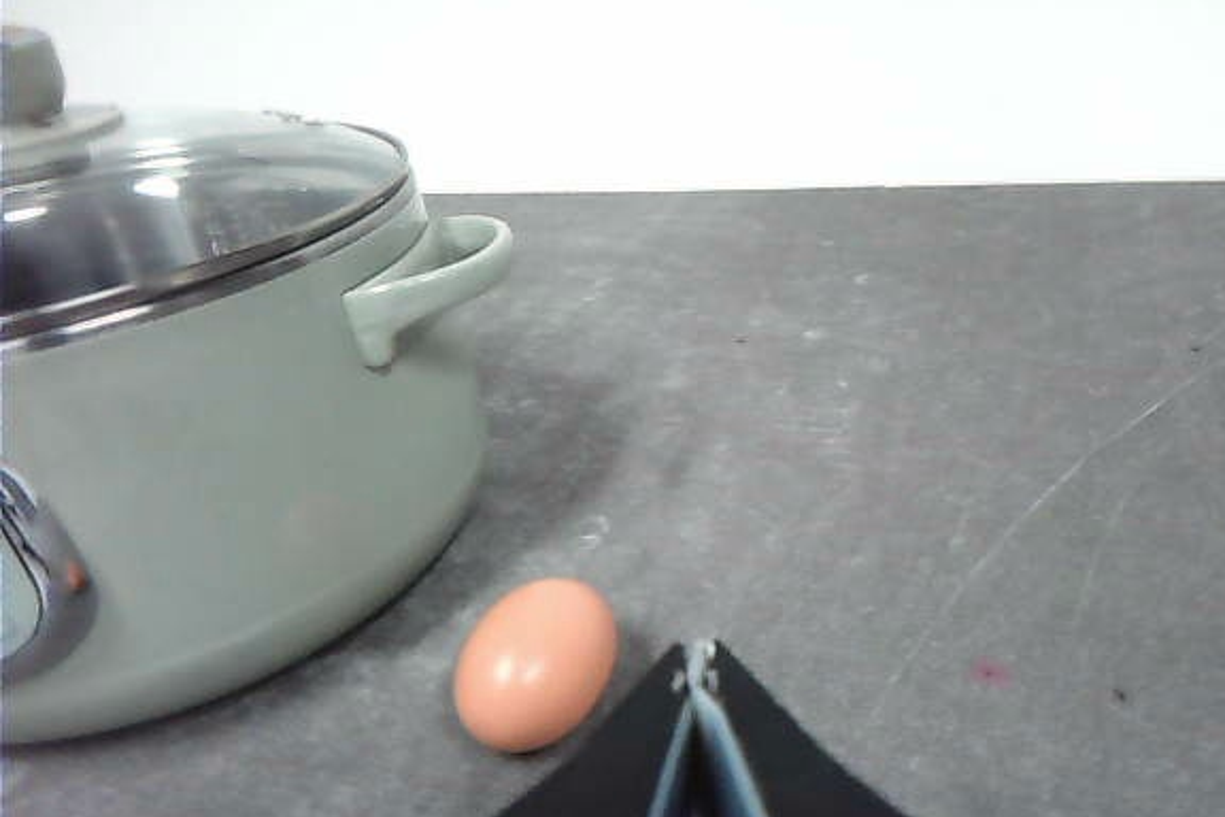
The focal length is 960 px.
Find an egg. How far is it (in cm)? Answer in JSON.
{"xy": [537, 660], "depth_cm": 27.6}
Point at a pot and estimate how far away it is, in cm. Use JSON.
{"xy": [215, 509], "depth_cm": 26.7}
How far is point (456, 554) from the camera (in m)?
0.377
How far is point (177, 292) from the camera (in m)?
0.248
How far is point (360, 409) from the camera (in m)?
0.294
